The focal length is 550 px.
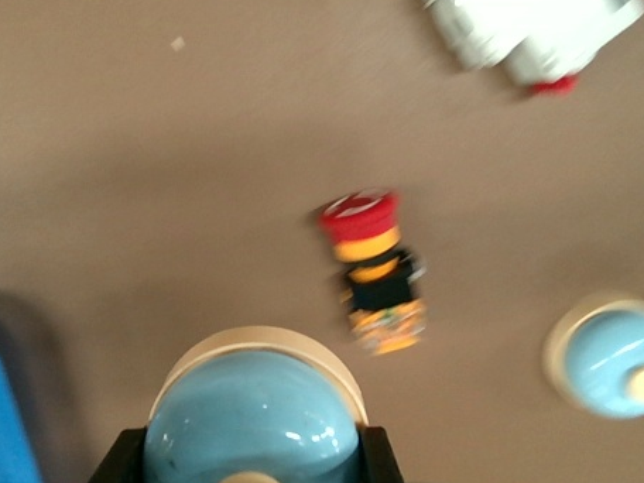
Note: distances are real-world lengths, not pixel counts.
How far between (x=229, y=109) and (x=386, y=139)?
8.0 centimetres

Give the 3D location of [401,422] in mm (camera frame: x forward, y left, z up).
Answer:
(321, -46, -106)

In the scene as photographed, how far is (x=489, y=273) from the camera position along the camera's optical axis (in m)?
0.301

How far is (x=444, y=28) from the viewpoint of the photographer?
0.266 meters

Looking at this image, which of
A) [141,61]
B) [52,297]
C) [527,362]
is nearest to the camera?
[141,61]

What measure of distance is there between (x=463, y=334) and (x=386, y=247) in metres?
0.082

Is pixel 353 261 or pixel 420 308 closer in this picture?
pixel 353 261

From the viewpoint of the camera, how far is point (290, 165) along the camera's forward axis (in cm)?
28.0

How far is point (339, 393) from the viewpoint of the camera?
14.2 cm

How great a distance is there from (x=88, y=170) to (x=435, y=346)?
21.0cm

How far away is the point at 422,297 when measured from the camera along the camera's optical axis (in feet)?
0.992

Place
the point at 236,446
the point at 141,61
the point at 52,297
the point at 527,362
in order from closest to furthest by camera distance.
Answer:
the point at 236,446
the point at 141,61
the point at 52,297
the point at 527,362

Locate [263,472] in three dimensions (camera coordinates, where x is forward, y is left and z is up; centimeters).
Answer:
(12.1, 1.3, -5.2)

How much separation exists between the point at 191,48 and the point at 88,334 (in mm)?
163

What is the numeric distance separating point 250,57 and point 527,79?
13.3 cm

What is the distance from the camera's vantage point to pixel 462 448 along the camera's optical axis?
328 millimetres

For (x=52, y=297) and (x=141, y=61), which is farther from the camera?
(x=52, y=297)

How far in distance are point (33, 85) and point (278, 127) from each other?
0.404 feet

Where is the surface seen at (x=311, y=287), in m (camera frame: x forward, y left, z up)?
(0.297, 0.006, -0.025)

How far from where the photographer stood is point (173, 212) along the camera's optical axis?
0.924 feet

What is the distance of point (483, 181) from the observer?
0.289 m

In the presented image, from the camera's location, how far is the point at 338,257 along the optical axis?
0.962 feet

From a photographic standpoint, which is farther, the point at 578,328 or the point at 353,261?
the point at 578,328
